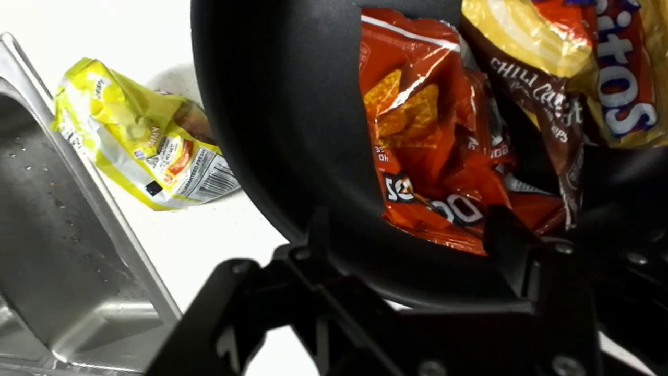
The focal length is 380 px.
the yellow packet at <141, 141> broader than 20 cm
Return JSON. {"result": false}
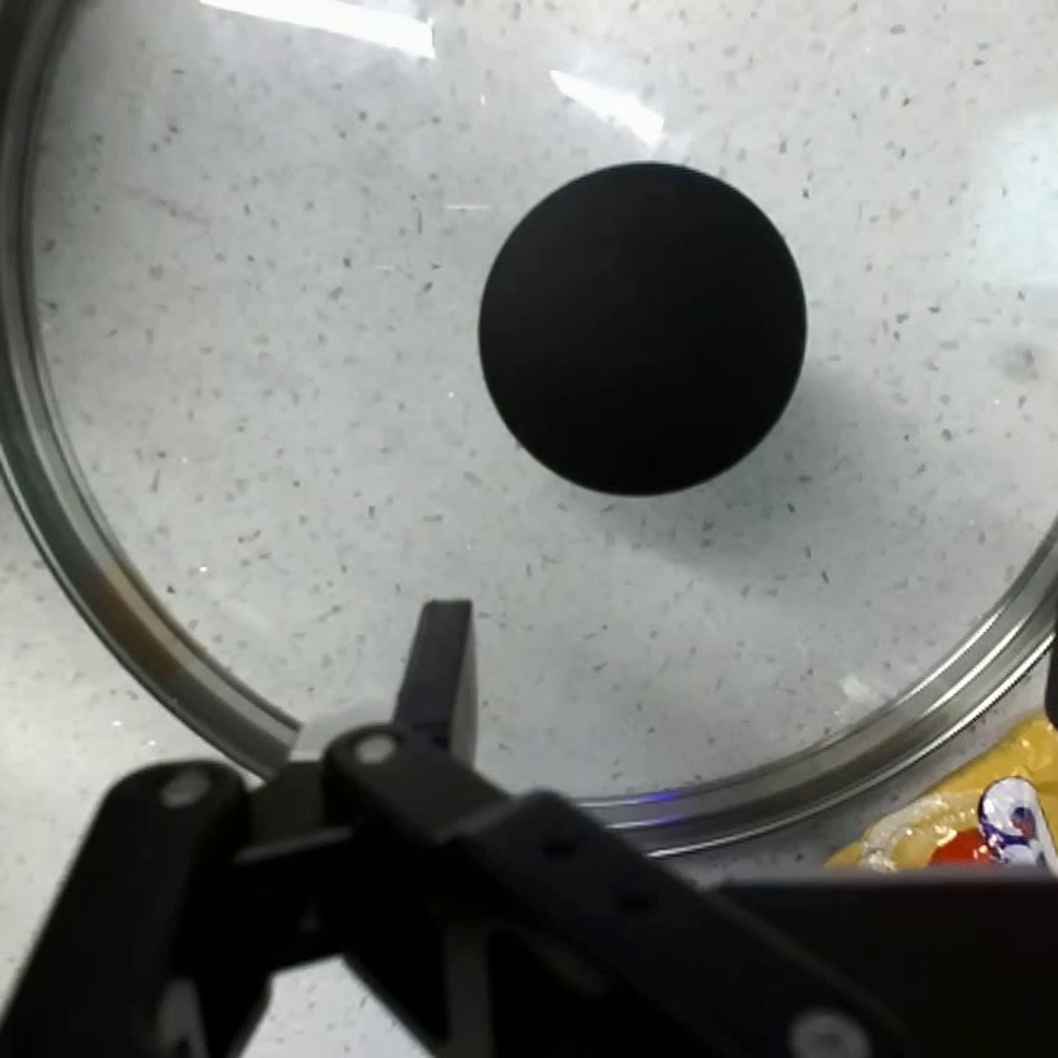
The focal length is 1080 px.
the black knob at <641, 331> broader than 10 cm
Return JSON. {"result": false}
